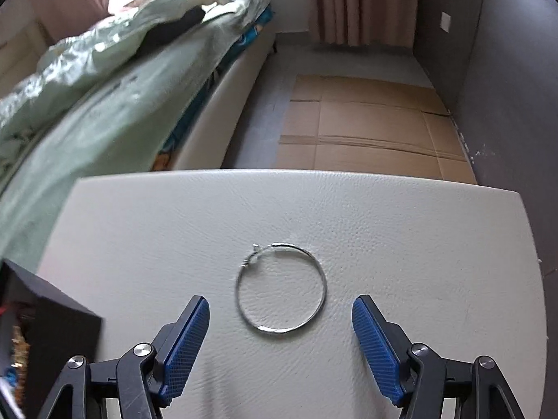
Determine whether the jewelry near (258, 251) is narrower than 1 inch. Format: JSON
Answer:
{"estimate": false}
distance from camera to the jewelry near (258, 251)? Give it in inches. A rough figure will do. Format: JSON
Answer:
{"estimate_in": 6}
